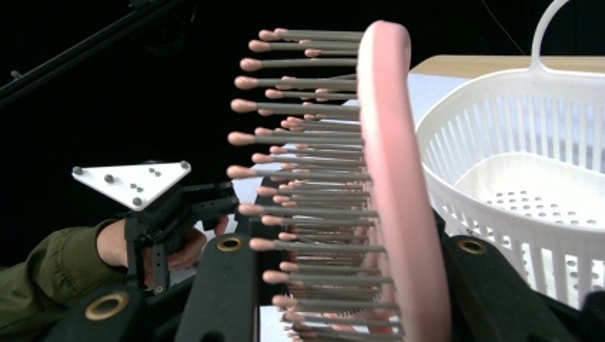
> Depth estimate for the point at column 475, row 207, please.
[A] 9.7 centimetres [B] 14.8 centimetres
[B] 14.8 centimetres
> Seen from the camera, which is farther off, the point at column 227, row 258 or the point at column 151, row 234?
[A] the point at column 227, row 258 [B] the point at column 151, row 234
[B] the point at column 151, row 234
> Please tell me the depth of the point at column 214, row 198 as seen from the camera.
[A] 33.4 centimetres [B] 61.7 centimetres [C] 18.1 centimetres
[A] 33.4 centimetres
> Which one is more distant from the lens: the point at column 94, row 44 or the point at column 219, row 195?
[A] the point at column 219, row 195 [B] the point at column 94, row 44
[B] the point at column 94, row 44
